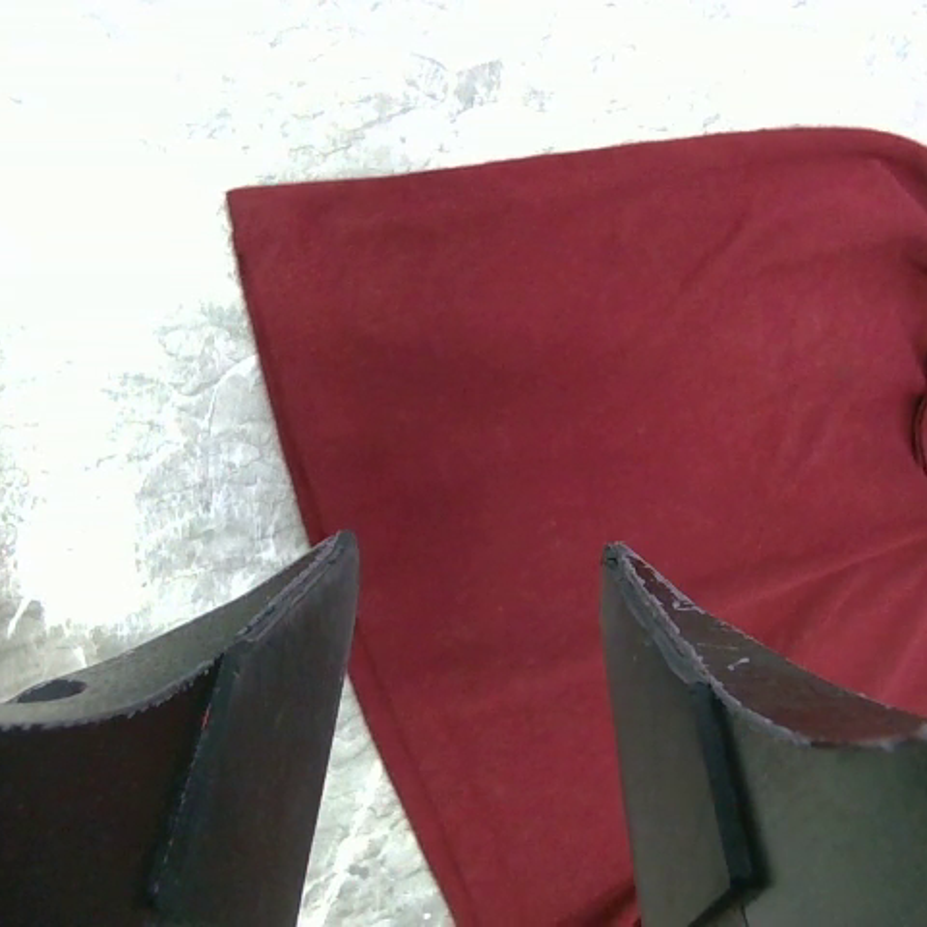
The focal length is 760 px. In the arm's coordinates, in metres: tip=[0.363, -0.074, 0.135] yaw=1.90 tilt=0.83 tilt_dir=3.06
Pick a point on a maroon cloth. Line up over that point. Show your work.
Maroon cloth: pixel (752, 358)
Going straight down, the gripper lands at: (351, 474)
Offset right in the image ≈ 0.167 m
Offset up in the image ≈ 0.041 m
Image right, in the arm's axes = (cos(yaw), sin(yaw)) = (cos(1.90), sin(1.90)) = (-0.323, 0.946)
Image up, in the arm's axes = (-sin(yaw), cos(yaw)) = (-0.946, -0.323)
Move = offset right × image right + offset up × image up = 0.167 × (-0.323, 0.946) + 0.041 × (-0.946, -0.323) = (-0.093, 0.145) m
New position = tip + move = (0.363, -0.074) + (-0.093, 0.145) = (0.270, 0.071) m
Length of the move = √((-0.093)² + 0.145²) = 0.172 m
Already lined up (within 0.02 m)? 0.172 ≥ 0.02, so no
